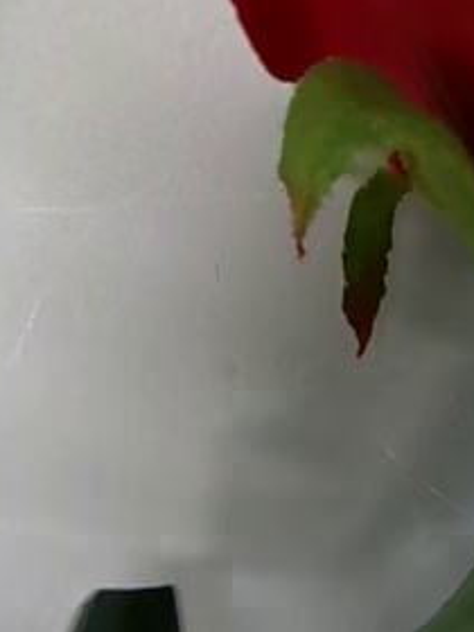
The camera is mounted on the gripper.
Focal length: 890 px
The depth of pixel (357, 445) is 0.119 m.
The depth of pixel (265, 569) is 0.128 m.
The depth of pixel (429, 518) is 0.123 m.
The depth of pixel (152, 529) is 0.127 m.
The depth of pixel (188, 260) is 0.111 m.
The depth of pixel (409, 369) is 0.114 m.
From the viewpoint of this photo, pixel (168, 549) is 0.128 m away.
